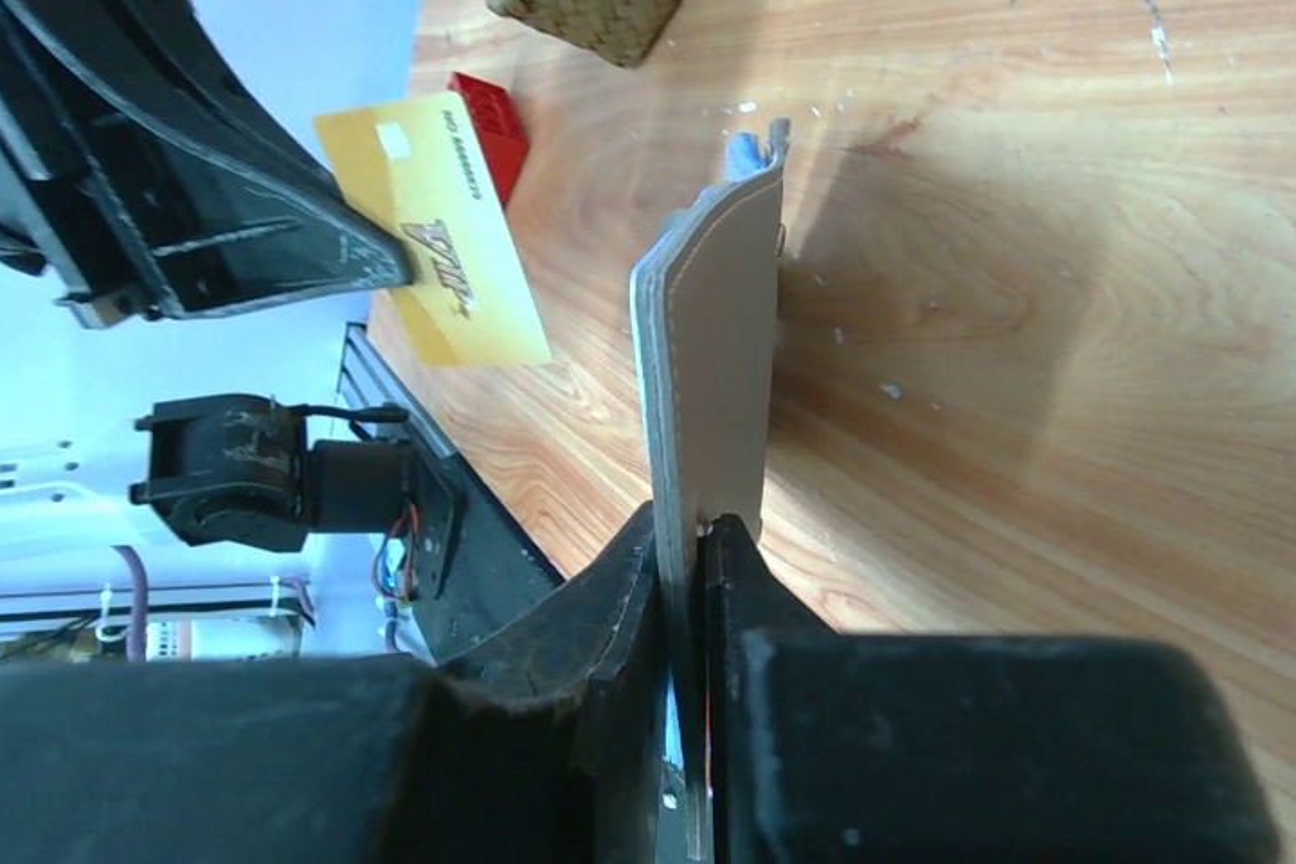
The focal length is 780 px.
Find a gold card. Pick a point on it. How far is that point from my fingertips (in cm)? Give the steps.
Where the fingertips would meet: pixel (690, 521), depth: about 14.9 cm
Gold card: pixel (402, 144), depth: about 22.4 cm
Forward = object depth - fingertip depth = 22.4 - 14.9 = 7.5 cm
Right of the fingertips: about -8.7 cm
Down from the fingertips: about -10.0 cm
Straight-line distance = sqrt(forward^2 + right^2 + down^2) = sqrt(7.5^2 + (-8.7)^2 + (-10.0)^2) = 15.2 cm
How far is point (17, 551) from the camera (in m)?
0.426
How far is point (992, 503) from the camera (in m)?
0.183
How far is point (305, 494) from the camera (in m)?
0.479
